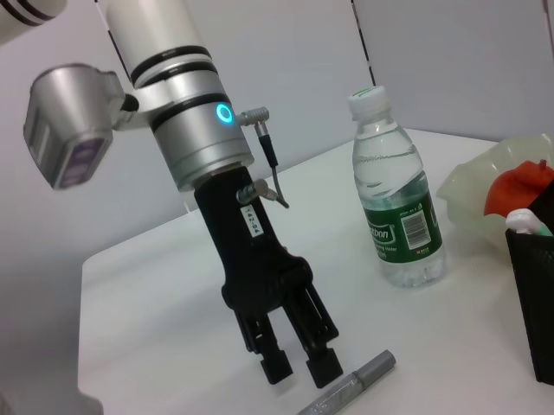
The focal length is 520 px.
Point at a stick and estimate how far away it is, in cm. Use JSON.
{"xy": [350, 385], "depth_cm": 37.1}
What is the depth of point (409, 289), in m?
0.479
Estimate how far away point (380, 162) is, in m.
0.438
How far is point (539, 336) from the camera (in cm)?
31.4
